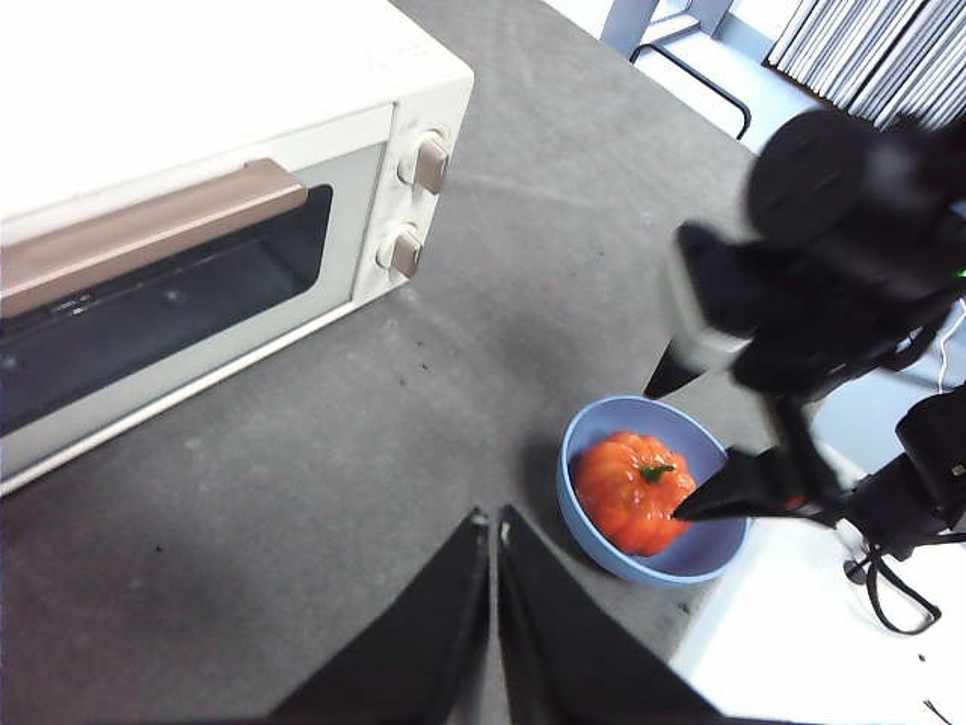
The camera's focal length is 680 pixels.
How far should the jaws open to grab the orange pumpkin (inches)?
Best guess: 3.1 in.

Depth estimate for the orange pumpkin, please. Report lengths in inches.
Maybe 17.8 in.

